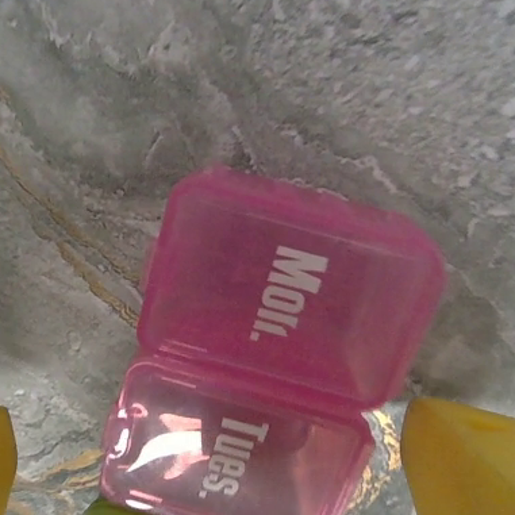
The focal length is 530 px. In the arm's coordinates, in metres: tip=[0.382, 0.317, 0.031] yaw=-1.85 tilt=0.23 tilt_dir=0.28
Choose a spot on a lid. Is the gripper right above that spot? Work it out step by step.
Lid: at (206, 452)
Where the gripper would land: (209, 428)
Gap right in the image ≈ 0.001 m
Gap up in the image ≈ 0.004 m
Image right, in the arm's axes = (cos(yaw), sin(yaw)) = (cos(-1.85), sin(-1.85)) = (-0.276, -0.961)
Image up, in the arm's axes = (-sin(yaw), cos(yaw)) = (0.961, -0.276)
Move = gap right × image right + gap up × image up = 0.001 × (-0.276, -0.961) + 0.004 × (0.961, -0.276) = (0.004, -0.002) m
Goal = tip + move = (0.382, 0.317) + (0.004, -0.002) = (0.386, 0.315) m
Length of the move = √(0.004² + (-0.002)²) = 0.004 m
Lined up (within 0.02 m)? 0.004 < 0.02, so yes
